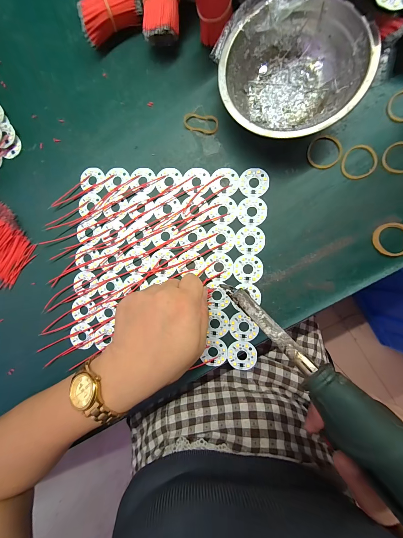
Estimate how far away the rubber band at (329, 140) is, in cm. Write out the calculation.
Opposite edges: (306, 153), (342, 152)
Actual span ≈ 3.7 cm
Apparent span = √((342 - 306)² + (153 - 152)²) = 36 px
Focal length ≈ 230 px
Depth = focal length × actual span / apparent span = 230 × 3.7 / 36 = 23.6 cm
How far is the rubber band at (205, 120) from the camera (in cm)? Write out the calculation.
Opposite edges: (183, 121), (218, 126)
Actual span ≈ 3.9 cm
Apparent span = √((218 - 183)² + (126 - 121)²) = 35 px
Depth = focal length × actual span / apparent span = 230 × 3.9 / 35 = 25.6 cm
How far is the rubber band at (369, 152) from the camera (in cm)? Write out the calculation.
Opposite edges: (340, 162), (378, 162)
Actual span ≈ 3.7 cm
Apparent span = 378 - 340 = 38 px
Depth = focal length × actual span / apparent span = 230 × 3.7 / 38 = 22.4 cm
